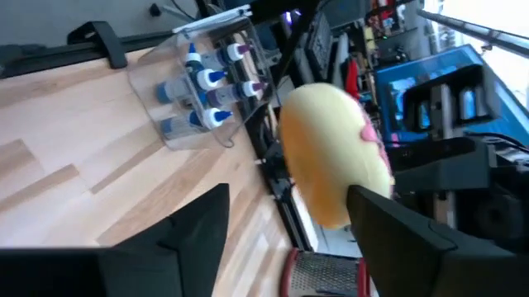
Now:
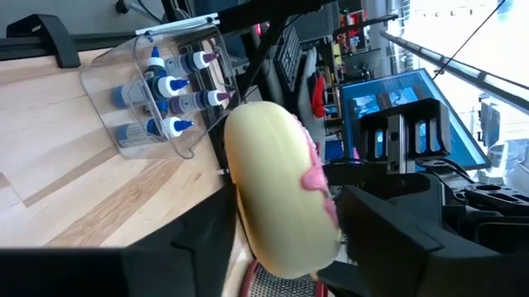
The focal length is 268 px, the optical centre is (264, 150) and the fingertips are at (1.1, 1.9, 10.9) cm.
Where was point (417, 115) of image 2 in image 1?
[462, 82]
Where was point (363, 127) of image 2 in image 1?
[407, 101]
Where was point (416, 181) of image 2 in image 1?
[461, 145]
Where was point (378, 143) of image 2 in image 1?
[423, 114]
